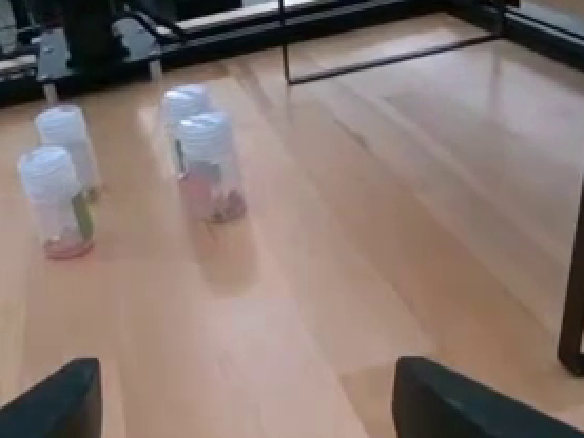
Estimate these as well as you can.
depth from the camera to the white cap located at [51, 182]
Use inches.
15.6 in

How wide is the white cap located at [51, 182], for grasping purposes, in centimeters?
3.0 cm

